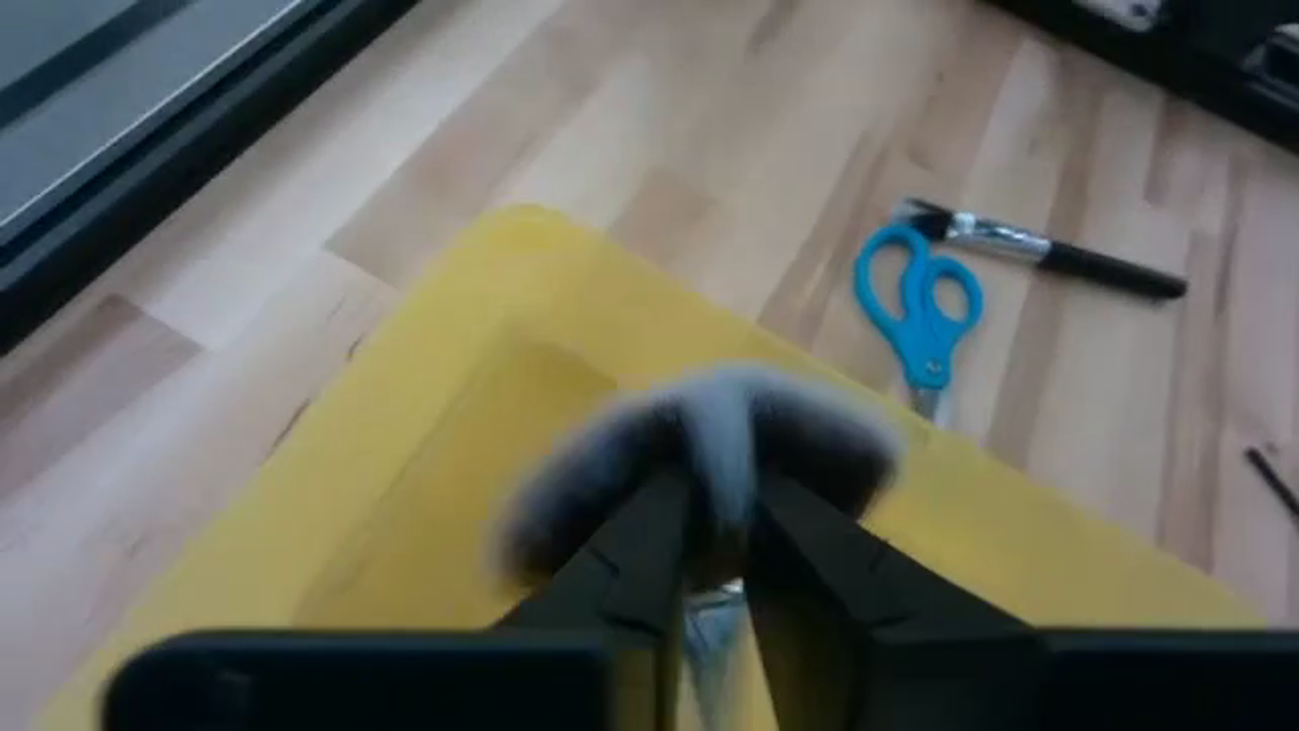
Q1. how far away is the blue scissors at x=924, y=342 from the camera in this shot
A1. around 27.2 cm

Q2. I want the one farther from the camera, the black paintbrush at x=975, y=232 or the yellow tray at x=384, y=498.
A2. the black paintbrush

